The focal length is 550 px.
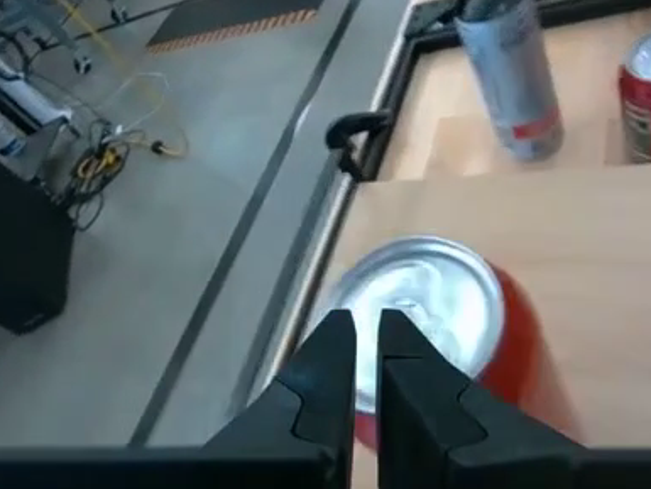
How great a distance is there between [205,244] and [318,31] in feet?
3.94

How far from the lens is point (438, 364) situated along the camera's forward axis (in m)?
0.08

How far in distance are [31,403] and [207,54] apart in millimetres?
1953

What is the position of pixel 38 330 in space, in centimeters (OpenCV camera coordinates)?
(-118.3, 35.5, 220.4)

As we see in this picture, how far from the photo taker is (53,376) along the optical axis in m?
2.00

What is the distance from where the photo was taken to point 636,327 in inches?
9.41

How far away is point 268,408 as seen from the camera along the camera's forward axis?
0.216ft

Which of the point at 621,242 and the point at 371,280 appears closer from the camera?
the point at 371,280

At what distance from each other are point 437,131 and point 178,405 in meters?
1.35

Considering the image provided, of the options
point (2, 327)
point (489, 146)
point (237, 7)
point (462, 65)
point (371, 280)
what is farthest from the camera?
point (237, 7)

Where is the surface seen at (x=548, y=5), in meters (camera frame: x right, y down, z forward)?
(0.242, -0.259, 0.597)

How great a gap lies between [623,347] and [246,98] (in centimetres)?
242.5

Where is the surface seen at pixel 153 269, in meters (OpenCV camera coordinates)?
(-0.667, 0.098, 2.094)

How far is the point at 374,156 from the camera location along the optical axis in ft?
1.94

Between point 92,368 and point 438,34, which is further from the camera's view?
point 92,368

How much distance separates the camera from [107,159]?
9.133ft

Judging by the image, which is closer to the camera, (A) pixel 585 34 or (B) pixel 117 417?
(A) pixel 585 34

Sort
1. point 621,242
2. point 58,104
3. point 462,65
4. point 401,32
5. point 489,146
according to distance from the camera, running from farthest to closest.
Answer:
point 58,104
point 401,32
point 462,65
point 489,146
point 621,242

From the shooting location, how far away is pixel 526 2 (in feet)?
1.32

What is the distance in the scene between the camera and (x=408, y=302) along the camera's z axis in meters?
0.15

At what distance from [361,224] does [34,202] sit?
7.992ft

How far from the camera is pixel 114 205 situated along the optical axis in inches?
98.68

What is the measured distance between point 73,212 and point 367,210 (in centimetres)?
264.1
